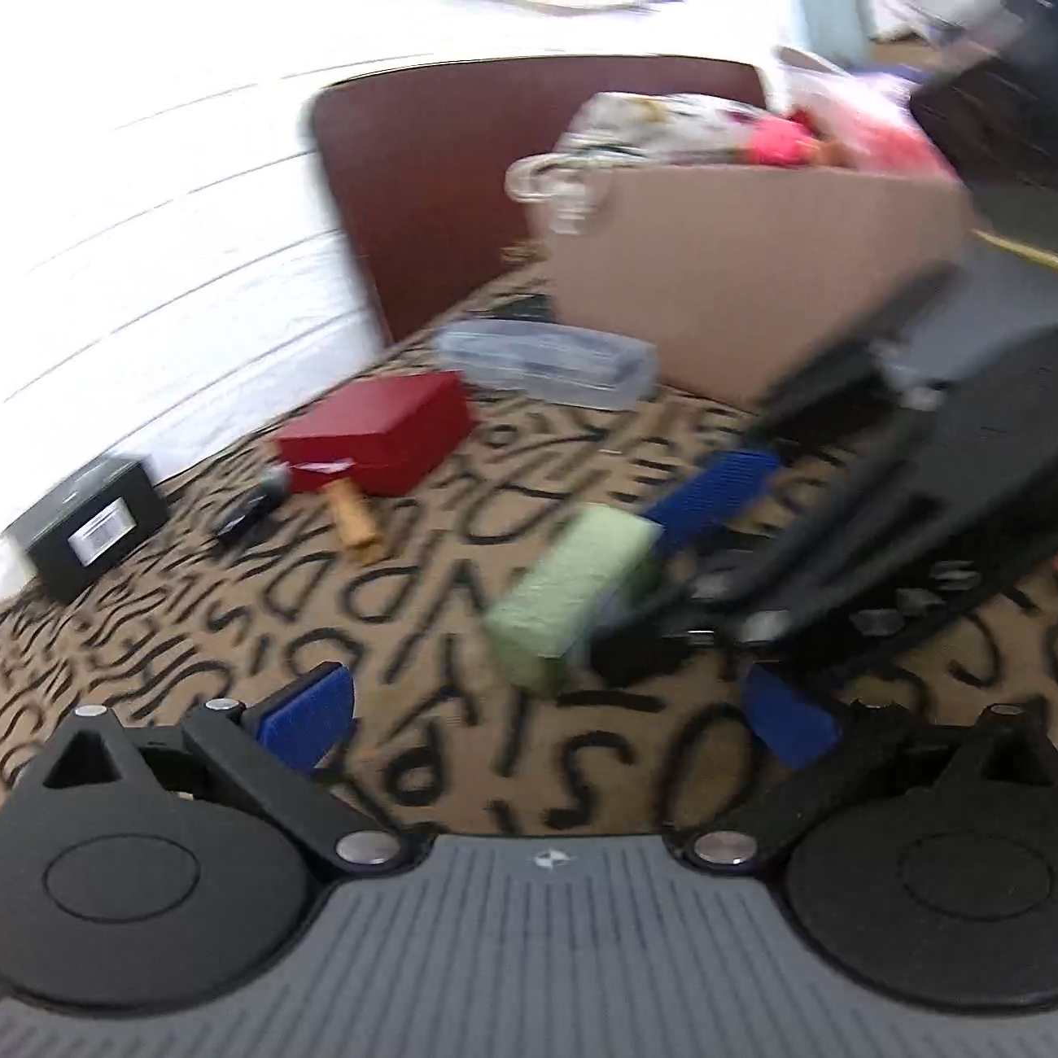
breadth of the red box at pixel (393, 427) (inches) ... 3.9
